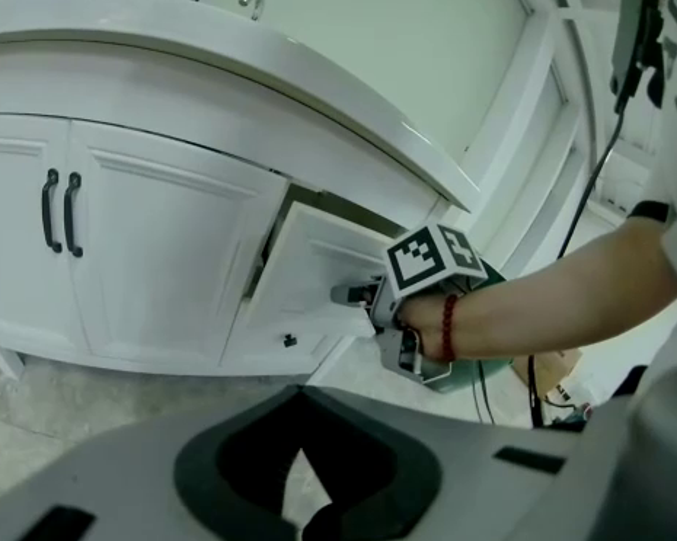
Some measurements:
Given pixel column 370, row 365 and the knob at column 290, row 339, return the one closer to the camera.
Pixel column 370, row 365 and the knob at column 290, row 339 differ in depth, and the closer of them is the knob at column 290, row 339.
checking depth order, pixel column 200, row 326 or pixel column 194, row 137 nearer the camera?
Of pixel column 200, row 326 and pixel column 194, row 137, the camera is closer to pixel column 194, row 137.
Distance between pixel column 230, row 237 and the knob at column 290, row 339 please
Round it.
The vector from pixel column 230, row 237 to the knob at column 290, row 339 has a length of 29 centimeters.
